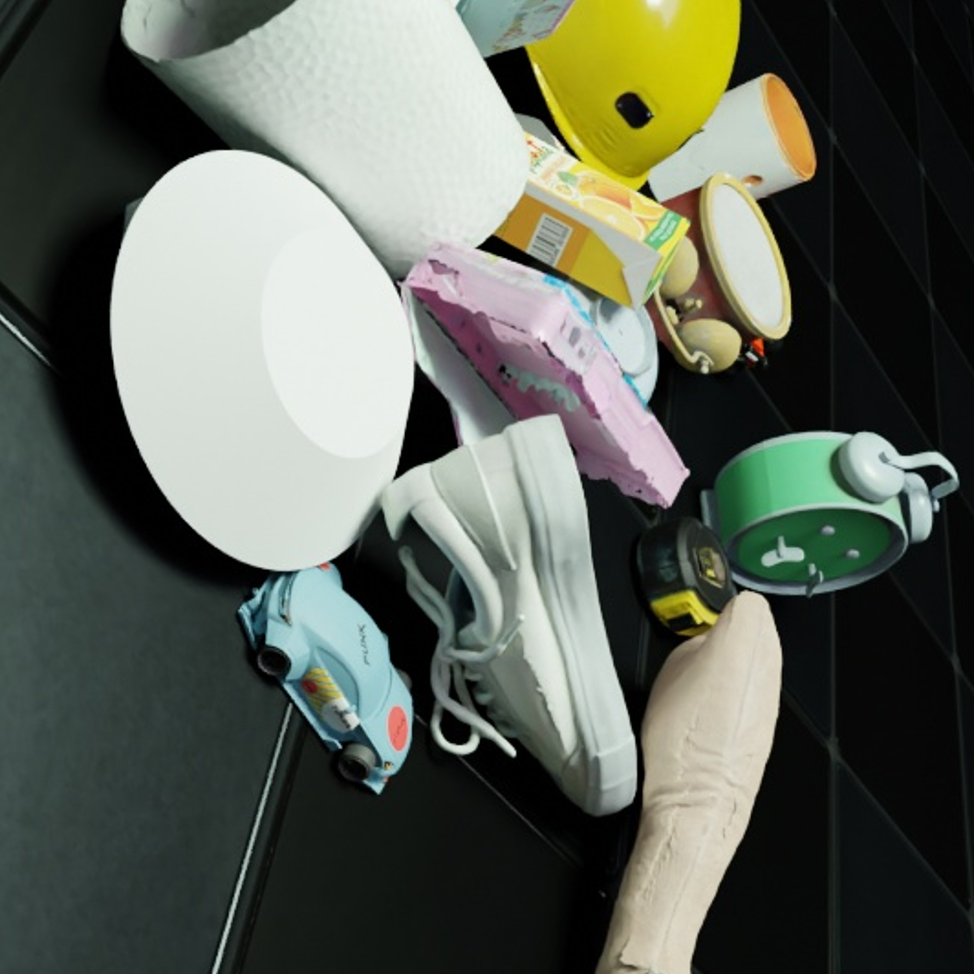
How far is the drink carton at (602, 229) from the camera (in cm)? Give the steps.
Endpoints: (524, 138), (687, 228)
Physical size: about 10.7 cm
Size in pixels = sqrt((687 - 524)^2 + (228 - 138)^2) = 186 px
Focal length: about 1680 px
Distance from the camera = focal length * physical size / size in pixels = 1680 * 10.7 / 186 = 96.6 cm
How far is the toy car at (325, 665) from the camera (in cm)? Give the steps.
Endpoints: (265, 578), (403, 766)
Physical size: about 9.7 cm
Size in pixels = sqrt((403 - 265)^2 + (766 - 578)^2) = 233 px
Distance from the camera = focal length * physical size / size in pixels = 1680 * 9.7 / 233 = 69.9 cm
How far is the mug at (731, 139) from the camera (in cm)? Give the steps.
Endpoints: (651, 170), (816, 169)
Physical size: about 12.2 cm
Size in pixels = sqrt((816 - 651)^2 + (170 - 169)^2) = 165 px
Distance from the camera = focal length * physical size / size in pixels = 1680 * 12.2 / 165 = 124.2 cm
